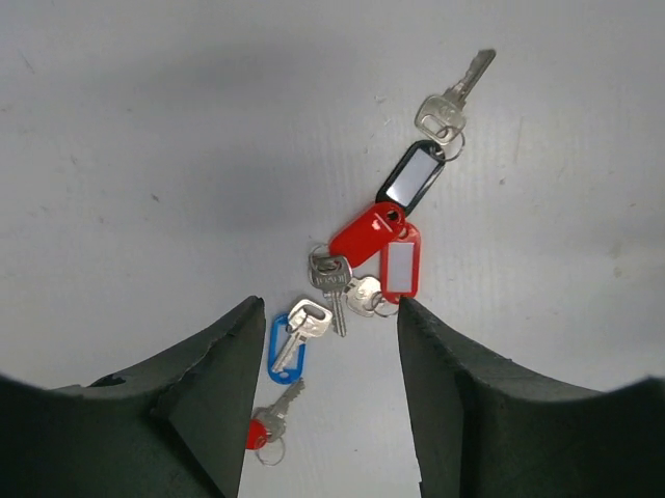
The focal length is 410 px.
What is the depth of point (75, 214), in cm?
23.2
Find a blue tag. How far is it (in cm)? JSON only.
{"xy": [285, 377], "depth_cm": 25.9}
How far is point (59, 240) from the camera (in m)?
0.236
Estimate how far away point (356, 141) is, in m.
0.221
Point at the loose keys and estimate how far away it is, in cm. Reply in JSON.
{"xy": [333, 281], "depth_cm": 23.9}
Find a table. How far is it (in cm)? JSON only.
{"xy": [136, 156], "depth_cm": 22.3}
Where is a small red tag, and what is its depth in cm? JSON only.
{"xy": [257, 434], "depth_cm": 26.6}
